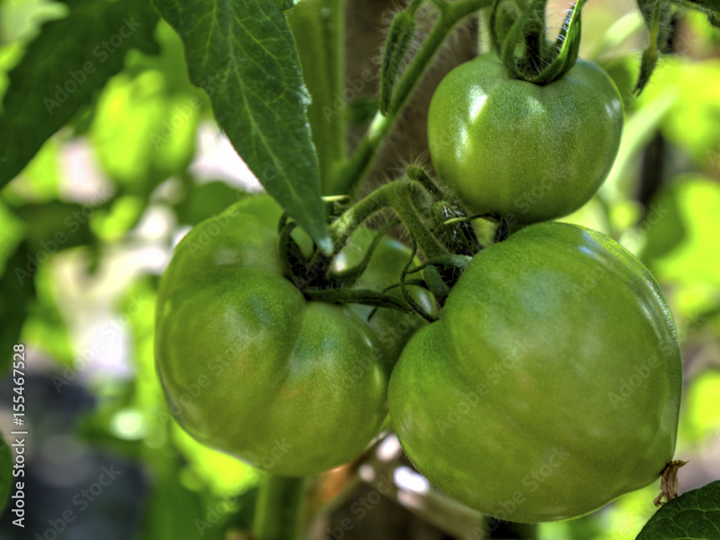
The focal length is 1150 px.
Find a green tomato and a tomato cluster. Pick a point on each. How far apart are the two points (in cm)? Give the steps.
Green tomato: pixel (542, 378), depth ≈ 25.2 cm
Tomato cluster: pixel (482, 341), depth ≈ 25.7 cm
Gap in the image plane ≈ 1.5 cm
Depth gap = 25.7 - 25.2 = 0.5 cm
Distance = sqrt(gap in the image plane^2 + depth gap^2) = sqrt(1.5^2 + 0.5^2) = 1.6 cm
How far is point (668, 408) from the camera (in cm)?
25.9
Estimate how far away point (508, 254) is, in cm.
26.6
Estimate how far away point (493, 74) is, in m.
0.286
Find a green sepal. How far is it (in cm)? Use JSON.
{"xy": [395, 54], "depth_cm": 29.1}
